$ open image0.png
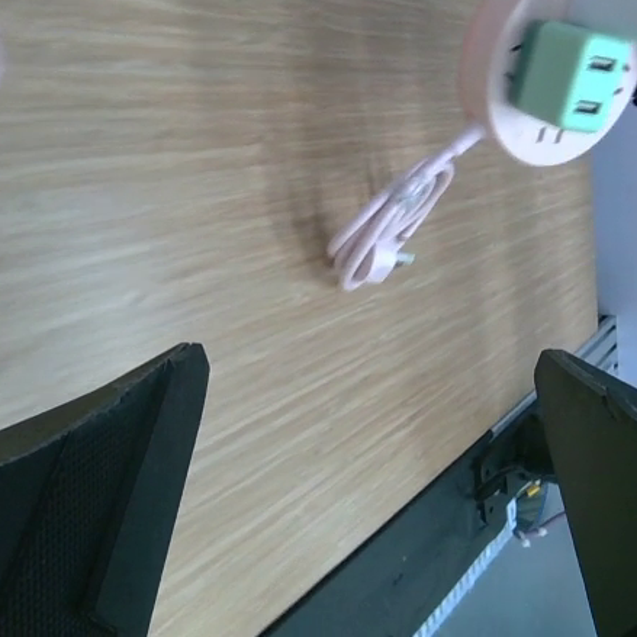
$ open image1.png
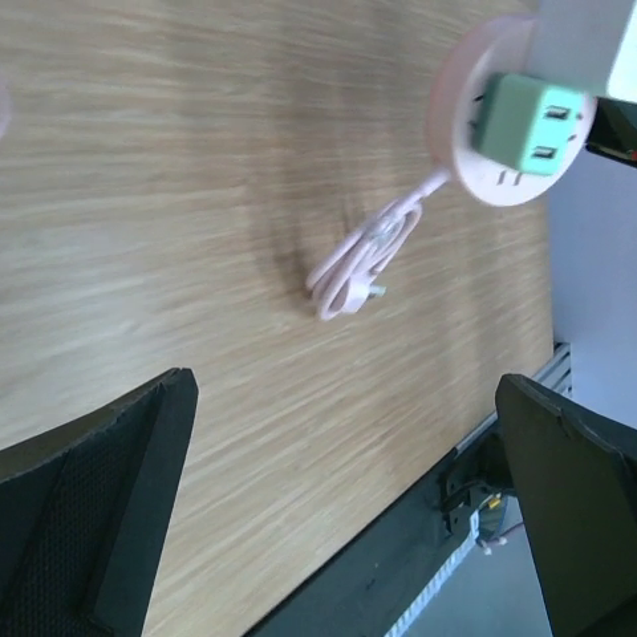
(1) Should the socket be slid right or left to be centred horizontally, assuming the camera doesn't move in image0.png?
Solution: Left
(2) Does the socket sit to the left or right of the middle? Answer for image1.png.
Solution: Right
